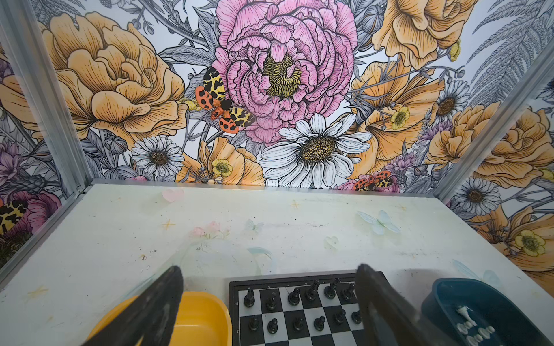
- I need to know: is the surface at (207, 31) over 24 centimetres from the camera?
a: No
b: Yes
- b
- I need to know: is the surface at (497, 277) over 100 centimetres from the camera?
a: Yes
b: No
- b
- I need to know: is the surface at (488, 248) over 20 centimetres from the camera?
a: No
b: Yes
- b
